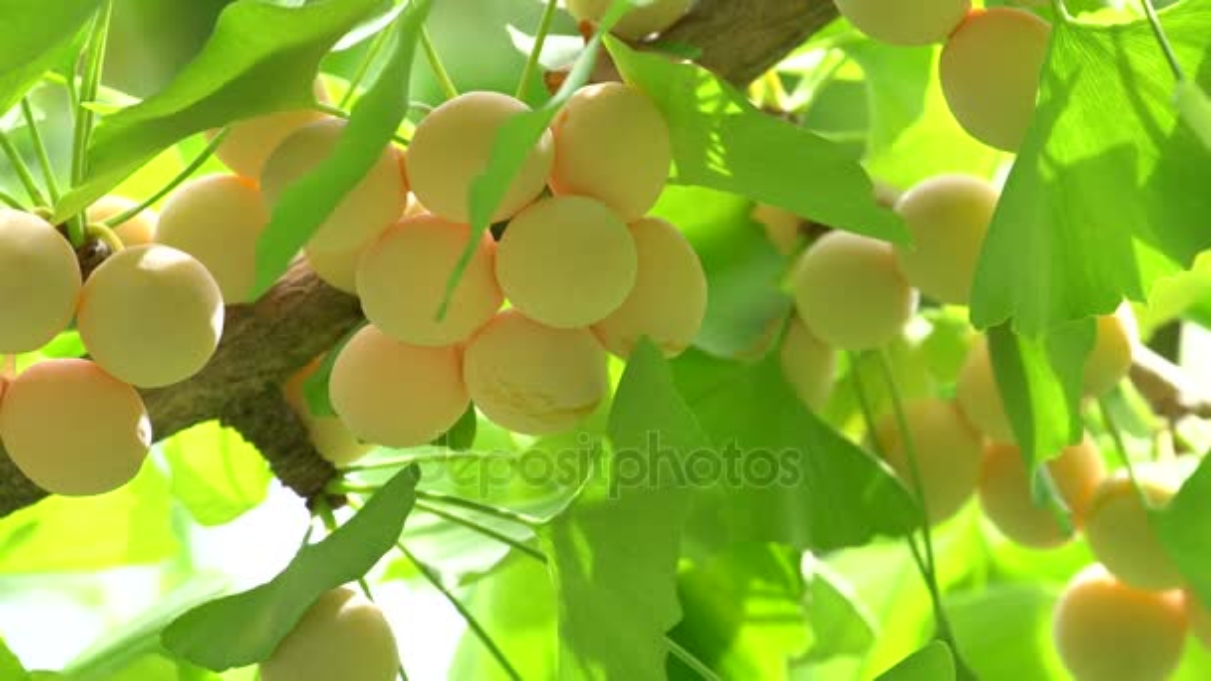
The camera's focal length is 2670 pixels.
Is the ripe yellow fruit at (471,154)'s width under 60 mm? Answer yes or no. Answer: yes
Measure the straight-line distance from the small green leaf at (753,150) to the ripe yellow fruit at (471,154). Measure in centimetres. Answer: 4.6 cm
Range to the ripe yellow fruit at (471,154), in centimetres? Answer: 42.5 cm
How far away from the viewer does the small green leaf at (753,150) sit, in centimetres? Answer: 43.1 cm
